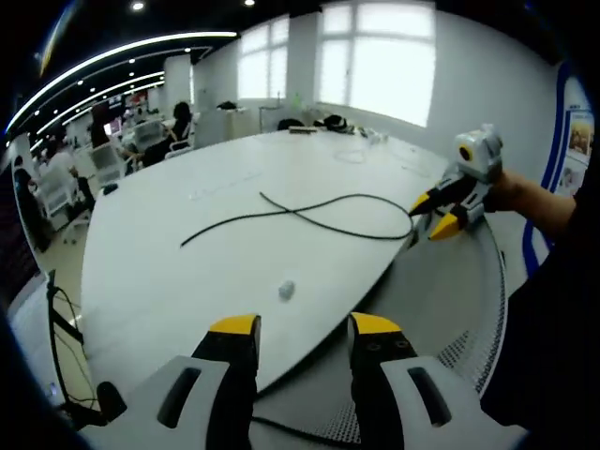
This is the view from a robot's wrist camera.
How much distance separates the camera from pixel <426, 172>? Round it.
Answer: Looks like 39 inches.
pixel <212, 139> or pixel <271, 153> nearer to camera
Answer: That would be pixel <271, 153>.
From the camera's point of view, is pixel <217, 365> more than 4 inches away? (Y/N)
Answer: N
